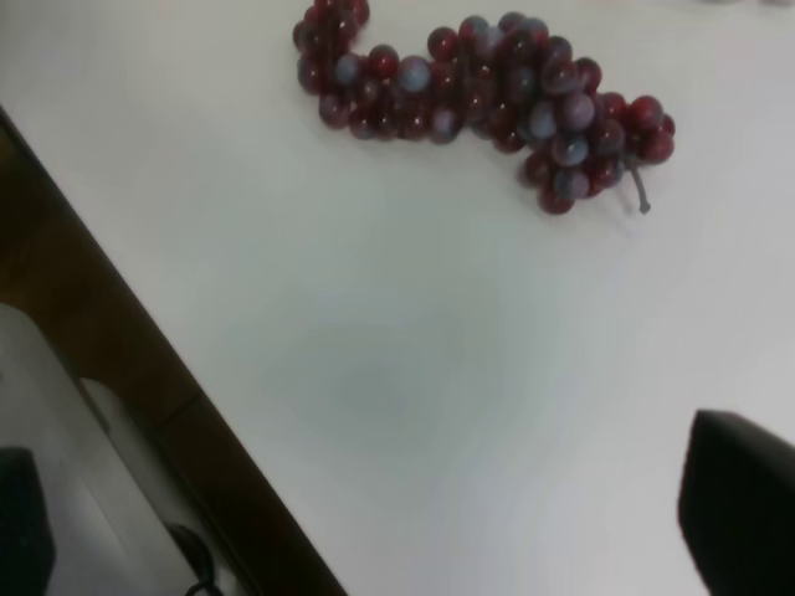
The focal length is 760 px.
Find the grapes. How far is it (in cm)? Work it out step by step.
Pixel: (497, 87)
Edges: (299, 21), (663, 162)
Size in pixels = √((663 - 299)² + (162 - 21)²) = 390 px
Real size ≈ 22.0 cm
Depth = focal length · real size / size in pixels = 760 · 22.0 / 390 = 42.9 cm
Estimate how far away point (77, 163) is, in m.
0.431
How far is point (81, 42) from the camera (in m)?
0.468
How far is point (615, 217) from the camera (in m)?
0.395
